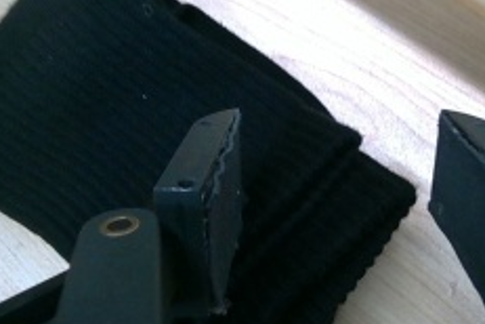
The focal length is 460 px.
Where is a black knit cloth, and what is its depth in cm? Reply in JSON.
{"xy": [49, 104], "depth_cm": 12.1}
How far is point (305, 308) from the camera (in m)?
0.10
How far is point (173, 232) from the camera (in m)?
0.07
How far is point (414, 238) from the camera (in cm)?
13.3
